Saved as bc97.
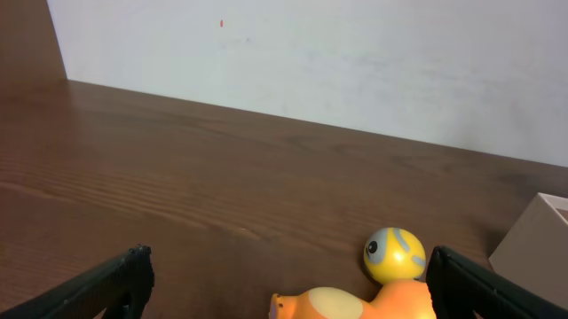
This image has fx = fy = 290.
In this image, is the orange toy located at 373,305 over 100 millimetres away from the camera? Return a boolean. true
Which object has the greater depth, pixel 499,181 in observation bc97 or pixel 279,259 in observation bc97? pixel 499,181 in observation bc97
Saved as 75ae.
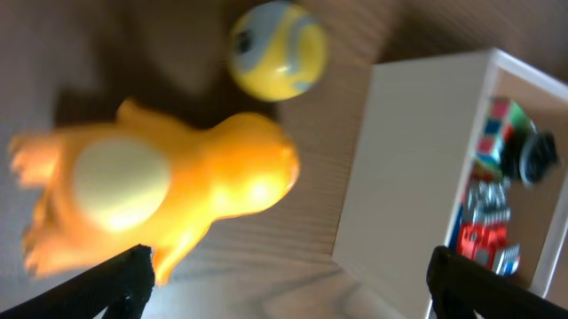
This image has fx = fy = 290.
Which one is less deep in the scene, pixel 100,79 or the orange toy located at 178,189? the orange toy located at 178,189
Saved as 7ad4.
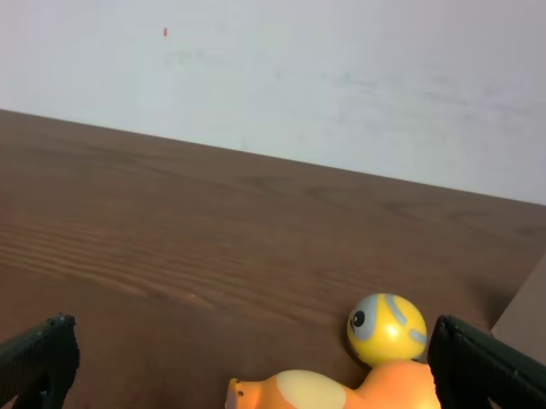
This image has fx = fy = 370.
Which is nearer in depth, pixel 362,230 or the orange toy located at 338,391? the orange toy located at 338,391
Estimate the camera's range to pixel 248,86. 568 millimetres
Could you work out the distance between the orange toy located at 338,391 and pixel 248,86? 467 millimetres
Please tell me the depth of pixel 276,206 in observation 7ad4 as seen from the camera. 487 millimetres
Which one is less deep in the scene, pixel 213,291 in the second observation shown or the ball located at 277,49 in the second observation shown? the ball located at 277,49 in the second observation shown
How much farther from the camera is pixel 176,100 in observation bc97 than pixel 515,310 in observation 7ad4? 316 millimetres
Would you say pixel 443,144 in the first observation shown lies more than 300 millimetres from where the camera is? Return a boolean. true
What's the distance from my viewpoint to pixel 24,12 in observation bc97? 534 millimetres
